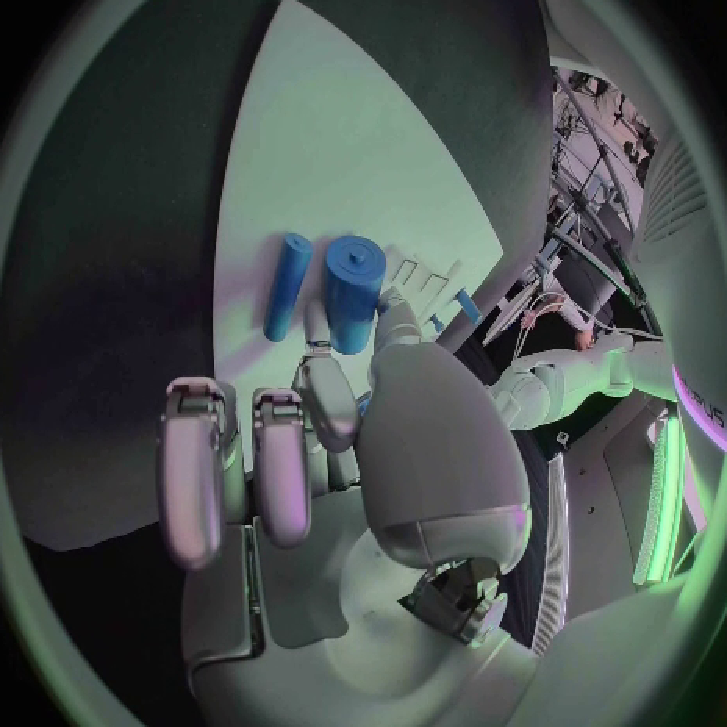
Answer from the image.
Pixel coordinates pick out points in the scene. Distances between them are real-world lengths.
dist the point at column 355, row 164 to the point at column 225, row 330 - 99 millimetres
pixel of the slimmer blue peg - column 285, row 285
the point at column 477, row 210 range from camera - 168 millimetres
